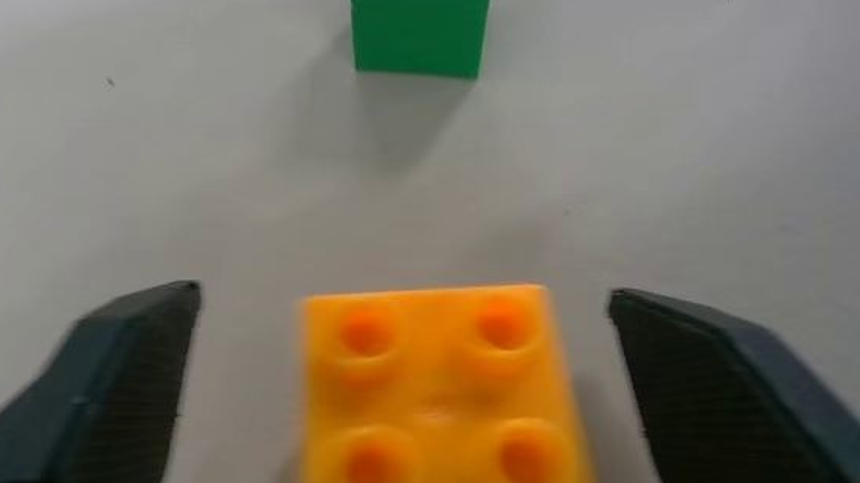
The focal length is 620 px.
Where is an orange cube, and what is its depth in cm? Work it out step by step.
Position in the image: (447, 471)
Edges: (304, 442), (580, 429)
Size in pixels = √((580 - 304)² + (442 - 429)²) = 276 px
True size ≈ 3.6 cm
Distance from the camera = focal length · true size / size in pixels = 620 · 3.6 / 276 = 8.1 cm
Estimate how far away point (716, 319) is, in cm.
8.0
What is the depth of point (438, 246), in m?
0.129
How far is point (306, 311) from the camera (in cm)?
9.0
